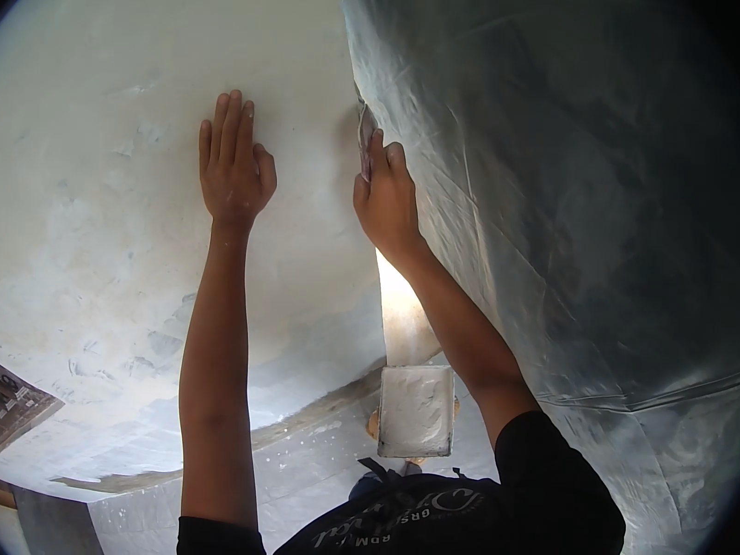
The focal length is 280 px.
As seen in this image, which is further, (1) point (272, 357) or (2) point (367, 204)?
(1) point (272, 357)

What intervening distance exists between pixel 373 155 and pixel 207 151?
194 mm

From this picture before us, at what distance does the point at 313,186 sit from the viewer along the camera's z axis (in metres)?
0.395

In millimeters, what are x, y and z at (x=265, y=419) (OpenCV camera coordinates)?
(-413, 575, 985)

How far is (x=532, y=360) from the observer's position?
1.294 ft

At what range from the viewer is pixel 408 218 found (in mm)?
324

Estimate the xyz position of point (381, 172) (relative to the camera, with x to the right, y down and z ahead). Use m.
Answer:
(0.014, -0.116, 0.300)

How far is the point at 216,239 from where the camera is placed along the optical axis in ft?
1.006

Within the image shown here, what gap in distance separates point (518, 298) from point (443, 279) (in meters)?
0.126

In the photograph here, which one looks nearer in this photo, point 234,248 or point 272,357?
point 234,248

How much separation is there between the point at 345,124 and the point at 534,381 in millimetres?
504

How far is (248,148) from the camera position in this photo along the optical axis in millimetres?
268

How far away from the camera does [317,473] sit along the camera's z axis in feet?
3.959

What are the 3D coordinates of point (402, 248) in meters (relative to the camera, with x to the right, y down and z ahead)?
(0.038, -0.033, 0.327)

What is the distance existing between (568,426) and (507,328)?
210 millimetres

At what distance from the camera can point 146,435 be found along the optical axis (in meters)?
0.623

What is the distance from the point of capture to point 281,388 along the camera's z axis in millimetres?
839

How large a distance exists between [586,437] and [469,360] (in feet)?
0.817

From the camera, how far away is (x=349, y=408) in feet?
4.668

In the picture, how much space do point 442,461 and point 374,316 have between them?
1.017 metres
